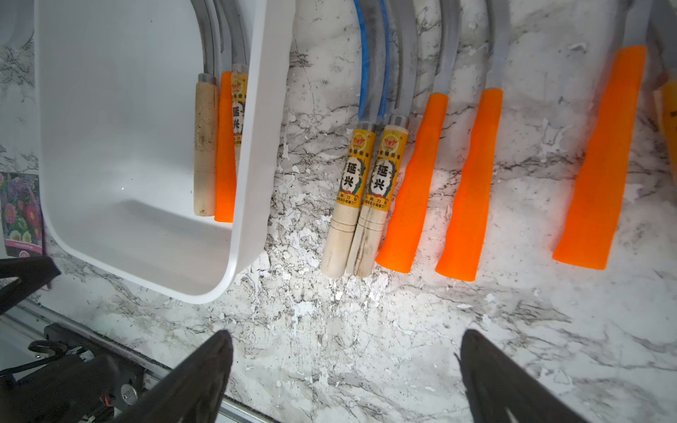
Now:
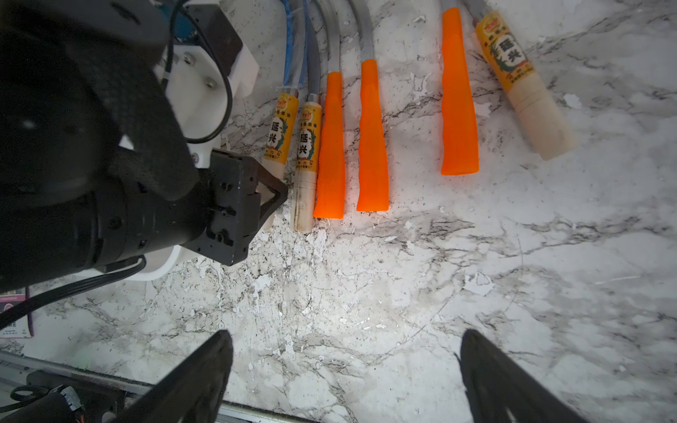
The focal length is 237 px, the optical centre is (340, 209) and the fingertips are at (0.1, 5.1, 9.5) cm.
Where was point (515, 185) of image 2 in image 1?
[639, 292]
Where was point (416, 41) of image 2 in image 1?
[565, 77]
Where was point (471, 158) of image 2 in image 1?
[601, 253]
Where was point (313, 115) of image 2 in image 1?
[399, 144]
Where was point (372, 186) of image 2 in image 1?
[461, 253]
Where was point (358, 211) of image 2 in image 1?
[435, 270]
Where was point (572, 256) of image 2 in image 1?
out of view
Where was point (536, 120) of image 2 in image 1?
out of view
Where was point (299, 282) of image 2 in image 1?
[346, 320]
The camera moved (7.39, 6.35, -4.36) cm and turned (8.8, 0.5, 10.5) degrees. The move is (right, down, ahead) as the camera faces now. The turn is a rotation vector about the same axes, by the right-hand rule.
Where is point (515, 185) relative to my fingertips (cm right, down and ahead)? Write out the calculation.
In image 1: (639, 292)
Lens distortion: small
With the camera's turn undone = (639, 292) rotated by (-8.8, -0.5, -10.5) degrees = (662, 274)
Disparity in x = 662 − 515 = 147 px
Pixels from centre = 662 − 340 = 322 px
Depth = (focal length × move right − pixels from centre × move ahead) ÷ disparity = (237 × 7.39 − 322 × (-4.36)) ÷ 147 = (1751.43 − (-1403.92)) ÷ 147 = 3155.35 ÷ 147 = 21.5 cm
Right of the camera ≈ 16.0 cm
Down from the camera ≈ -2.0 cm
Offset = (right, down, depth) − fingertips = (16.0, -2.0, 21.5) − (0.1, 5.1, 9.5) = (15.9, -7.1, 12.0) cm
Between the fingers? no
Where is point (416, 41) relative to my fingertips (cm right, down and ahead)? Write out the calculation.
In image 1: (565, 77)
Lens distortion: small
With the camera's turn undone = (565, 77) rotated by (-8.8, -0.5, -10.5) degrees = (521, 88)
Disparity in x = 521 − 416 = 105 px
Pixels from centre = 521 − 340 = 181 px
Depth = (focal length × move right − pixels from centre × move ahead) ÷ disparity = (237 × 7.39 − 181 × (-4.36)) ÷ 105 = (1751.43 − (-789.16)) ÷ 105 = 2540.59 ÷ 105 = 24.2 cm
Right of the camera ≈ 7.8 cm
Down from the camera ≈ -16.1 cm
Offset = (right, down, depth) − fingertips = (7.8, -16.1, 24.2) − (0.1, 5.1, 9.5) = (7.7, -21.2, 14.7) cm
Between the fingers? no
